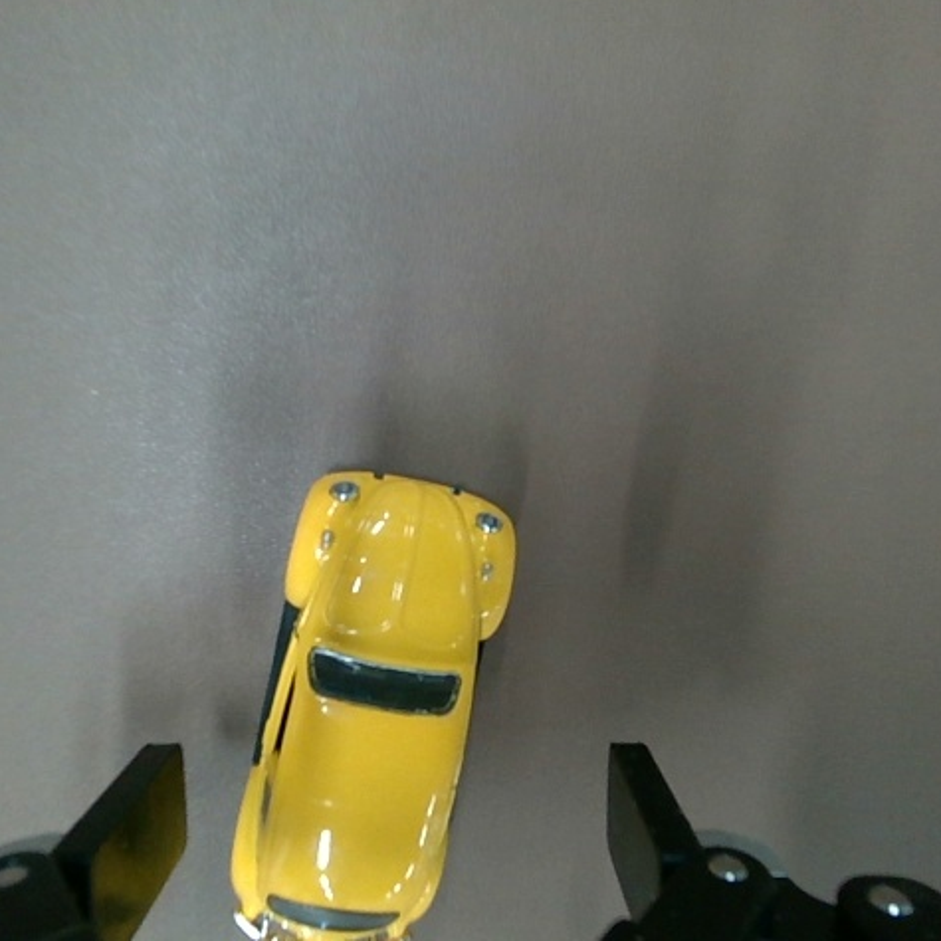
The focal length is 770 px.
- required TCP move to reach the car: Right: 2 mm, up: 46 mm, back: 10 mm
